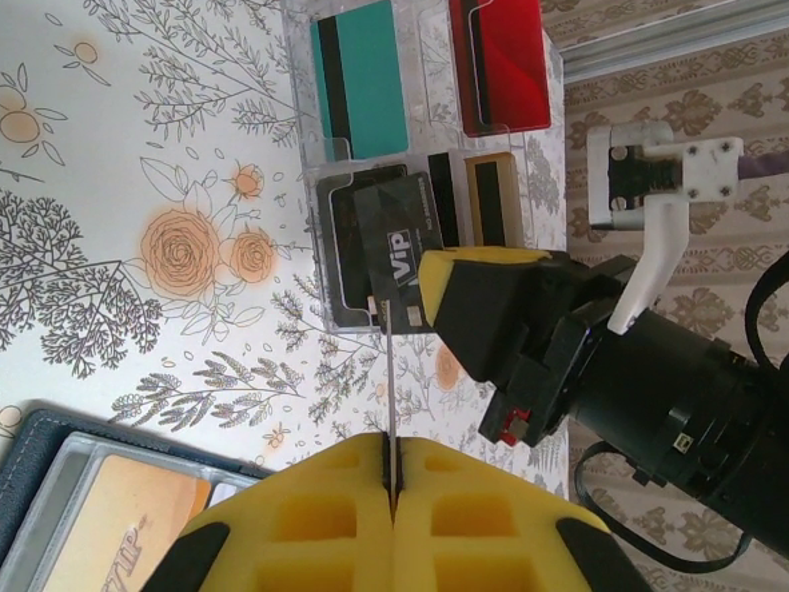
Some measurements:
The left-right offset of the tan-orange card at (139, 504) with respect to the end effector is 0.10 m left.
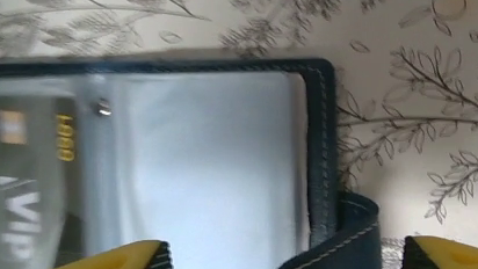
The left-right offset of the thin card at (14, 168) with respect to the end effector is 0.10 m left.
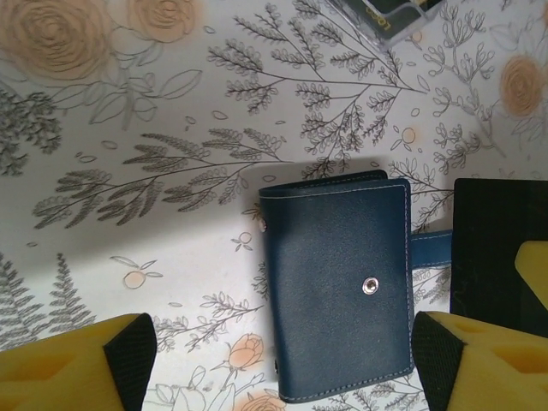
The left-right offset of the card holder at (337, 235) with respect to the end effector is 0.03 m right.
